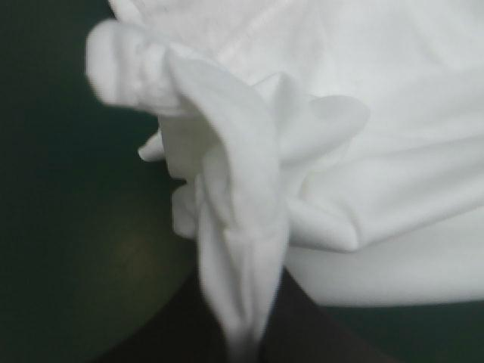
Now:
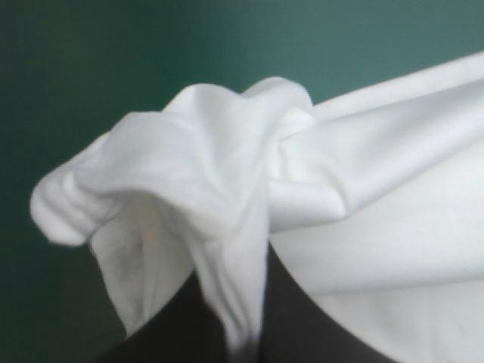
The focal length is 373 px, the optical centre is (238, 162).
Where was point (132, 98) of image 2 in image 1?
out of view
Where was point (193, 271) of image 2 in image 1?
on the gripper
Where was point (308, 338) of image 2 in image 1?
on the gripper
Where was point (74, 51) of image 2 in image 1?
out of view
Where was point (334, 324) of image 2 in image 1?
on the gripper
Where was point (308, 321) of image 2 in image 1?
on the gripper
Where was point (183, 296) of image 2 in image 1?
on the gripper
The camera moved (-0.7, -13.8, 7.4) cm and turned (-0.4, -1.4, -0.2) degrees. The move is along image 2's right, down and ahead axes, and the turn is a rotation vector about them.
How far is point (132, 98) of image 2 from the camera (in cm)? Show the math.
Same point in image 1: out of view, so can't triangulate
Depth by eye ≈ 17.7 cm
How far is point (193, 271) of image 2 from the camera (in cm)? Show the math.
Same point in image 1: it moves with the camera, so can't triangulate
Depth by eye ≈ 9.2 cm
